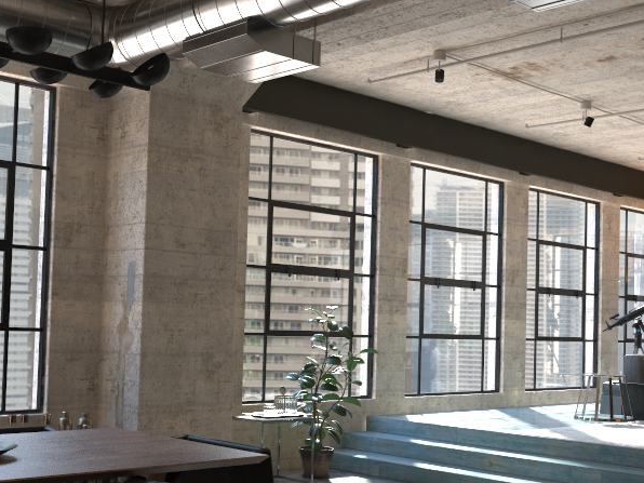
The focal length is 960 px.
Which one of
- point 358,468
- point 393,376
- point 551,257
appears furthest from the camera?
point 551,257

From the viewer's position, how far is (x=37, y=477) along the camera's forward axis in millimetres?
3553

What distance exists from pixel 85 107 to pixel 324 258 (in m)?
2.95

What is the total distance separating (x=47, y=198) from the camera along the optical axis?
7.40m

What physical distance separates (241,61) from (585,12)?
8.43 ft

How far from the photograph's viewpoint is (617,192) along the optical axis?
1302 cm

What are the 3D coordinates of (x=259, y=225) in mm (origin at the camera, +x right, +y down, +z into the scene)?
(-579, -149, 8918)

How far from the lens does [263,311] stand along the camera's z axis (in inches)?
350

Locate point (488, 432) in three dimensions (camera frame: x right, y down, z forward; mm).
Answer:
(1510, 1732, 8638)

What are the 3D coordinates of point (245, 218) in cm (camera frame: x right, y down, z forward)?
(-69, -20, 871)

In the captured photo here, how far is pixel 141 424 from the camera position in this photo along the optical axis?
23.4 ft

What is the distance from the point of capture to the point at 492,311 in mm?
11409

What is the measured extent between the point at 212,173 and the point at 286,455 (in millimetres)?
2880

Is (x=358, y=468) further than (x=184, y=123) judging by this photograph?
Yes

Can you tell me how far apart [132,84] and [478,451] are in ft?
16.5

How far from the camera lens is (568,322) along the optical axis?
12.6 meters

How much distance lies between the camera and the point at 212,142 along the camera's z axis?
305 inches

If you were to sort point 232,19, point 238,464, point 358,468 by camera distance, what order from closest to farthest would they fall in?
point 238,464 → point 232,19 → point 358,468

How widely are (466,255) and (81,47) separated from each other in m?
5.66

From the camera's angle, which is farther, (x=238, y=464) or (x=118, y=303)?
(x=118, y=303)

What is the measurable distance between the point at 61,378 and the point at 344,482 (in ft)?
8.58

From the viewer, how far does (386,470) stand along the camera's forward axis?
28.0 ft
